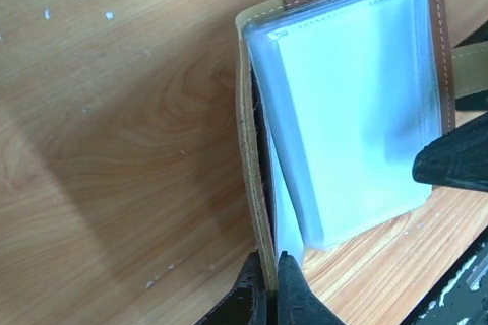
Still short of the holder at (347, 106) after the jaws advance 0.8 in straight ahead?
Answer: Yes.
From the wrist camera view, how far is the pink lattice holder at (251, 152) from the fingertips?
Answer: I can't tell, because I don't see any pink lattice holder.
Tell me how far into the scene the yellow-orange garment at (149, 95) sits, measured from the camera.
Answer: I can't tell, because I don't see any yellow-orange garment.
